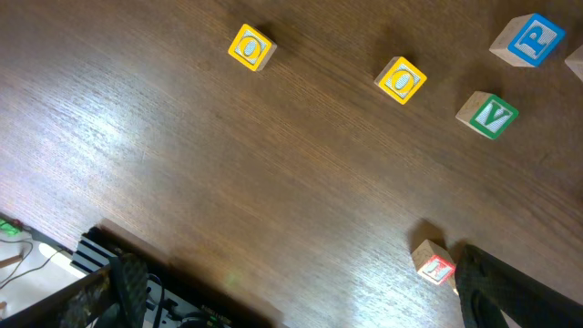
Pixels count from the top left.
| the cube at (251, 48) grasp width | 3.4 centimetres |
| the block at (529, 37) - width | 4.0 centimetres |
